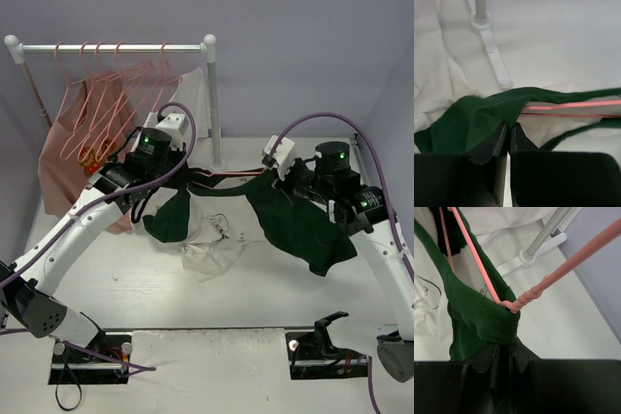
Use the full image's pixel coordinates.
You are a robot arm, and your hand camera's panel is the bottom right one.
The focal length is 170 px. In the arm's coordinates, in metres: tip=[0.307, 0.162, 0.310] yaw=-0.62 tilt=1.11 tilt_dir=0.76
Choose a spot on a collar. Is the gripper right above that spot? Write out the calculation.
Collar: at (492, 321)
Spot straight below the gripper: (464, 343)
Offset right in the image ≈ -0.020 m, after correcting for the viewing angle (in raw pixels, the point is right of the landing spot)
Offset up in the image ≈ 0.004 m
Image right, in the arm's axes = (cos(yaw), sin(yaw)) = (cos(-0.62), sin(-0.62)) = (0.814, -0.581)
Image up, in the arm's axes = (-sin(yaw), cos(yaw)) = (0.581, 0.814)
Move = offset right · image right + offset up · image up = -0.020 · (0.814, -0.581) + 0.004 · (0.581, 0.814) = (-0.014, 0.015) m
Goal = tip + move = (0.307, 0.162) + (-0.014, 0.015) = (0.293, 0.177) m
Distance to move = √((-0.014)² + 0.015²) = 0.021 m
Lined up (within 0.02 m)? 0.021 ≥ 0.02, so no
